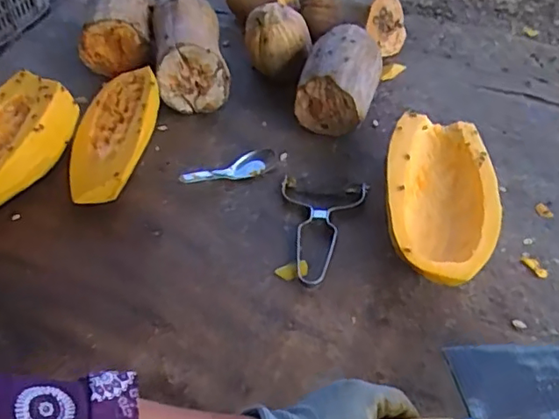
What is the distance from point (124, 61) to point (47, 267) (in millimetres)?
388

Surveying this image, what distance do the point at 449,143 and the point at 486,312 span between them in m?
0.209

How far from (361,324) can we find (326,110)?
0.285 metres

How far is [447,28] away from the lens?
921 mm

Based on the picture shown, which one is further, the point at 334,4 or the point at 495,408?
the point at 334,4

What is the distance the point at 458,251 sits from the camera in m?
0.563

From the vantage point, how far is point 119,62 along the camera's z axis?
88.5 cm

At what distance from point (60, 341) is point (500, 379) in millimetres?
410

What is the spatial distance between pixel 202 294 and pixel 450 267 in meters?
0.246

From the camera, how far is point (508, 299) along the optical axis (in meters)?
0.574

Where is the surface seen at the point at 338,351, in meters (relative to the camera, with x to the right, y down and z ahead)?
(0.056, 0.134, 0.545)

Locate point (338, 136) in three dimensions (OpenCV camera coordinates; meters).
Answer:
(0.076, -0.095, 0.747)

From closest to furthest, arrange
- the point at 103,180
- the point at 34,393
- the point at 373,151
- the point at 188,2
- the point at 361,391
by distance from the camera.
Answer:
the point at 34,393 < the point at 361,391 < the point at 103,180 < the point at 373,151 < the point at 188,2

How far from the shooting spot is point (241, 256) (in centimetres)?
61.9

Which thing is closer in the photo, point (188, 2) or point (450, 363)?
point (450, 363)

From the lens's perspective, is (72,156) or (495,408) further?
(72,156)

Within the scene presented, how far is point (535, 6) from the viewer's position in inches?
63.25

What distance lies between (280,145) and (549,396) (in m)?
0.435

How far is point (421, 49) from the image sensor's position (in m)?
0.906

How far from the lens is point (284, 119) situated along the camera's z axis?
2.569 ft

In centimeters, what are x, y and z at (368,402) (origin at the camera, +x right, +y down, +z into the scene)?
(6.4, 14.1, 41.9)

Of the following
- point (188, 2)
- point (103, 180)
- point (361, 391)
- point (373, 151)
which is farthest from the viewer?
point (188, 2)

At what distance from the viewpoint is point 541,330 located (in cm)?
55.2
